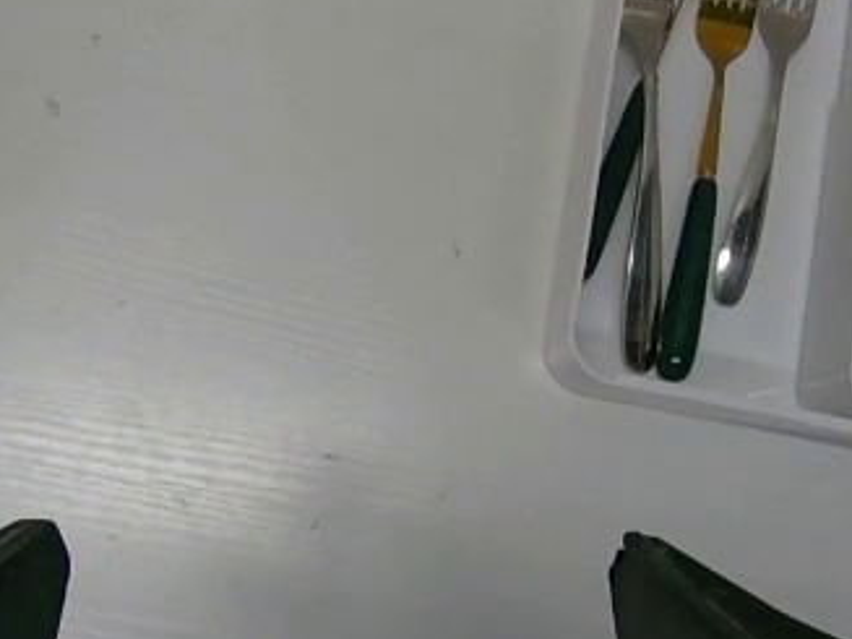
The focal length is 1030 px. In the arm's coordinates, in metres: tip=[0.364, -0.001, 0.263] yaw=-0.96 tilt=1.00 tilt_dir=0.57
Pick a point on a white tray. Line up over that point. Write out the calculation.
White tray: pixel (803, 358)
Spot straight below the gripper: (315, 553)
Offset right in the image ≈ 0.194 m
Offset up in the image ≈ 0.079 m
Image right, in the arm's axes = (cos(yaw), sin(yaw)) = (cos(-0.96), sin(-0.96)) = (0.574, -0.819)
Image up, in the arm's axes = (-sin(yaw), cos(yaw)) = (0.819, 0.574)
Move = offset right × image right + offset up × image up = 0.194 × (0.574, -0.819) + 0.079 × (0.819, 0.574) = (0.176, -0.114) m
Goal = tip + move = (0.364, -0.001) + (0.176, -0.114) = (0.540, -0.115) m
Length of the move = √(0.176² + (-0.114)²) = 0.210 m
Lined up before the move (within 0.02 m)? 0.210 ≥ 0.02, so no
